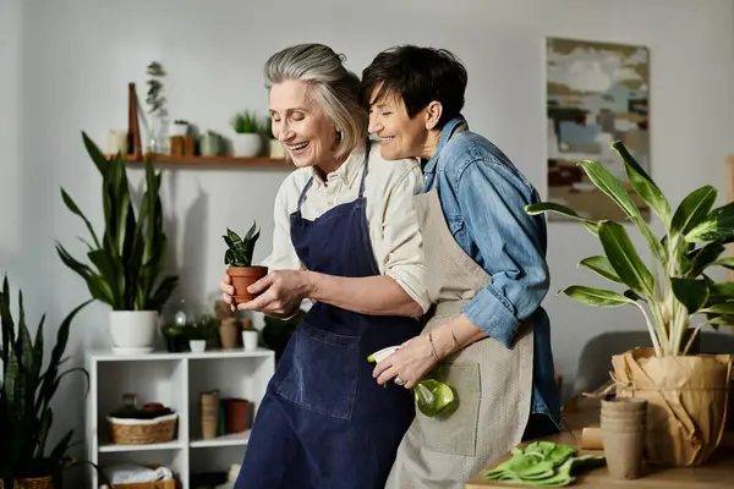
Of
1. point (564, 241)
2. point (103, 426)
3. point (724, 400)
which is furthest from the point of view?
point (564, 241)

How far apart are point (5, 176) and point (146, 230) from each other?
694mm

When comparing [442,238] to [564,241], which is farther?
[564,241]

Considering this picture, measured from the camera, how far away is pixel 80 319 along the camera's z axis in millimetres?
4992

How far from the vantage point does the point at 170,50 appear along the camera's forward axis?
5.11m

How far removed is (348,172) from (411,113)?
293 millimetres

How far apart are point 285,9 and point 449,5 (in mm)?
914

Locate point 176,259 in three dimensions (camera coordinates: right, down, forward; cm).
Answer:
(-94, 8, 513)

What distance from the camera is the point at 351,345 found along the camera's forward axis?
2.33m

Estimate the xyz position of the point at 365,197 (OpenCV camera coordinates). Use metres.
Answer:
(0.00, -0.11, 2.36)

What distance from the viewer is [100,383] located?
16.4 ft

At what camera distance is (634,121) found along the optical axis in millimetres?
5992

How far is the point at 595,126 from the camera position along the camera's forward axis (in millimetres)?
5887

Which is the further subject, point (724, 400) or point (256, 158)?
point (256, 158)

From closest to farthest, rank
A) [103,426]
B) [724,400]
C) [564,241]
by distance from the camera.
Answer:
[724,400]
[103,426]
[564,241]

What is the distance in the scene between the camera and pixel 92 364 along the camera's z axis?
465 centimetres

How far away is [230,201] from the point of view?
17.1 ft

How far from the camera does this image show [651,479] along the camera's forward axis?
5.27 ft

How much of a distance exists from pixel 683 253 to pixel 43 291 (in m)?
3.81

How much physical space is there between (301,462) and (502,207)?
807 millimetres

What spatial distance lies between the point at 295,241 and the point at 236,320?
259 centimetres

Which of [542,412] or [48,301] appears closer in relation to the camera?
[542,412]

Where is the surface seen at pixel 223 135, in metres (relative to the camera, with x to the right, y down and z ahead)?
(-0.72, -0.54, 5.18)
